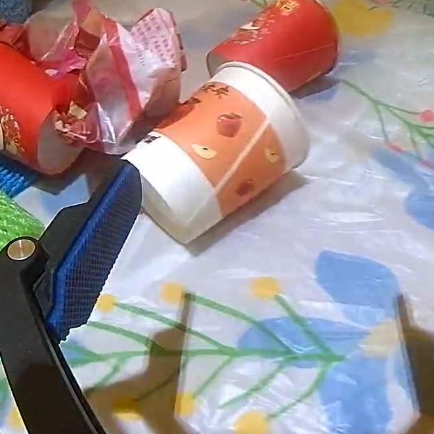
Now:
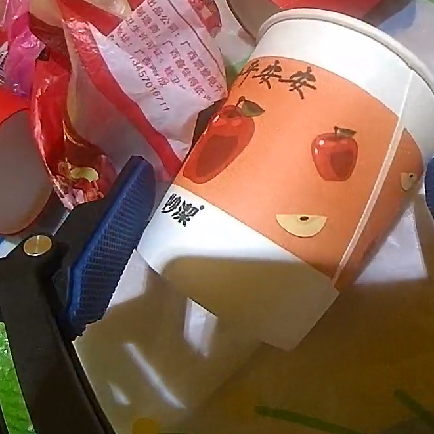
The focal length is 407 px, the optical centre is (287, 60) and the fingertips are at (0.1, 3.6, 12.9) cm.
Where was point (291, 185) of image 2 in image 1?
[204, 135]
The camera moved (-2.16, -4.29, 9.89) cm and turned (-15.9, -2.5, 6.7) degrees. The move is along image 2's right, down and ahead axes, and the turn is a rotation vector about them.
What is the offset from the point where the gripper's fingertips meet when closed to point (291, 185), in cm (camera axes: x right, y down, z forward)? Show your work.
Same point in image 1: (204, 135)
Lens distortion: small
Without the rotation = (204, 135) rotated by (15.9, 2.5, -6.7) degrees = (226, 29)
Parallax in y = 29 − 185 = -156 px
Pixels from centre = 29 − 60 = -31 px
Depth = (focal length × move down − pixels from centre × move ahead) / parallax = (407 × (-4.29) − (-31) × 9.89) / (-156) = (-1746.03 − (-306.59)) / (-156) = -1439.44 / (-156) = 9.2 cm
Right of the camera = (x − centre x) × depth / focal length = (291 − 287) × 9.2 / 407 = 0.1 cm
Down from the camera = (y − centre y) × depth / focal length = (185 − 60) × 9.2 / 407 = 2.8 cm
From the fingertips = (right, down, depth) − fingertips = (0.1, 2.8, 9.2) − (0.1, 3.6, 12.9) = (0.0, -0.8, -3.7) cm
Between the fingers? maybe
